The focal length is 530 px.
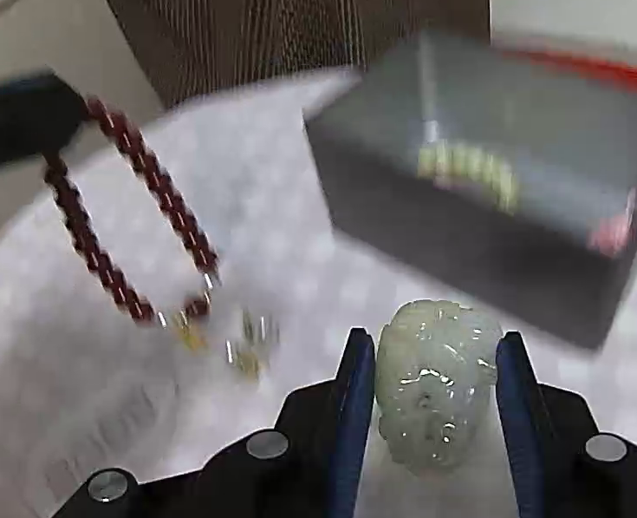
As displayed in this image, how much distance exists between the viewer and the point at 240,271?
0.266m

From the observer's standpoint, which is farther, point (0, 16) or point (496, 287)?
point (0, 16)

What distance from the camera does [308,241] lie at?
268mm

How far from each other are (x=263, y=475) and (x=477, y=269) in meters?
0.145

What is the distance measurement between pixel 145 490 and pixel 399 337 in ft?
0.230

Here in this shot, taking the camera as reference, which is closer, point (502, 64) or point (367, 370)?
point (367, 370)

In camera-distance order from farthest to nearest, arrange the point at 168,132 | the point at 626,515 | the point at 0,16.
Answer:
the point at 0,16 > the point at 168,132 > the point at 626,515

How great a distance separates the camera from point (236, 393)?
222 mm

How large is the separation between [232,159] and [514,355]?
25.1cm

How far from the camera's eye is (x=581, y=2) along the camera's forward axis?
0.993m

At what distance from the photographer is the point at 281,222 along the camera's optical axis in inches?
11.10

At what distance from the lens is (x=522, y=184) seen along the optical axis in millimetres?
254

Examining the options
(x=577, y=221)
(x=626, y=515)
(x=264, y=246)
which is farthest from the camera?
(x=264, y=246)

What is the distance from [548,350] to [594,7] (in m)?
1.095

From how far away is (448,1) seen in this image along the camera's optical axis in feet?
2.630

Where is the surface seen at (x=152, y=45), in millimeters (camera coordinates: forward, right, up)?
(875, -313, 367)

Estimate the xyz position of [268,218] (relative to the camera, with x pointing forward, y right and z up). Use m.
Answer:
(0.285, -0.027, 0.021)

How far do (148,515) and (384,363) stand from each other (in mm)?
68

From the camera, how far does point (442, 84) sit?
26.6 cm

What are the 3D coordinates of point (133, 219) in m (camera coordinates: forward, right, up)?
(0.312, -0.113, 0.022)

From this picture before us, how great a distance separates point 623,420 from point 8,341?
31.0 cm

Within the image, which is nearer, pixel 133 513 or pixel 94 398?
pixel 133 513

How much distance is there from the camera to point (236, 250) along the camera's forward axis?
0.276 meters
